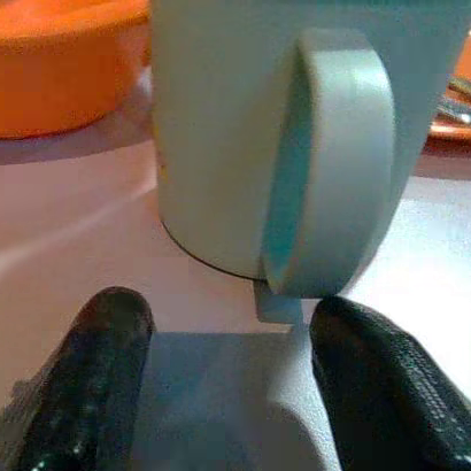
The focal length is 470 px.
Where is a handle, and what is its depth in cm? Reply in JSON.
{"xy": [332, 186], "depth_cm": 7.9}
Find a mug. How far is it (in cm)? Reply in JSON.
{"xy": [271, 108], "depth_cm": 10.0}
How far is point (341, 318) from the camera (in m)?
0.09
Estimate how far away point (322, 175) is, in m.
0.08
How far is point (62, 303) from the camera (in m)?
0.13
